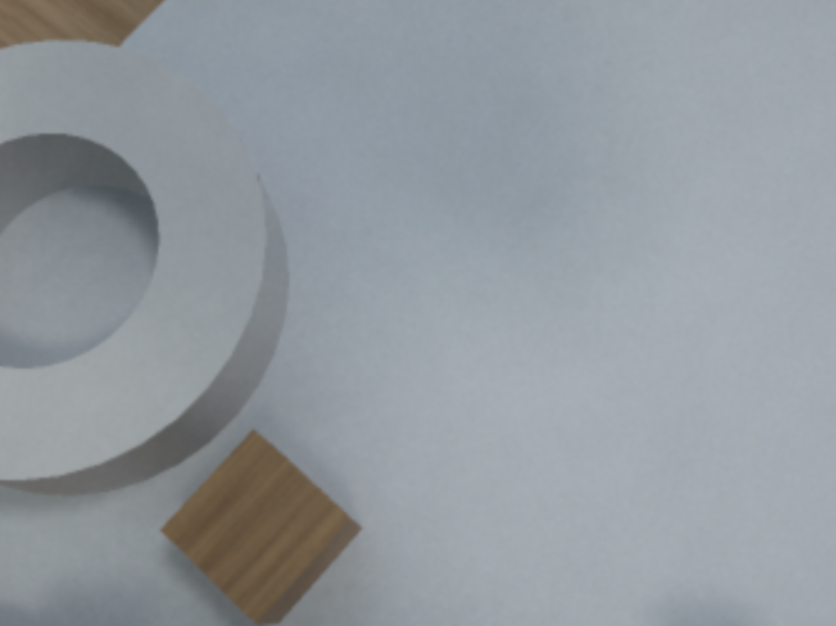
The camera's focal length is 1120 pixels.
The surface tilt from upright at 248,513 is 90 degrees.
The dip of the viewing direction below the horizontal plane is 75 degrees.
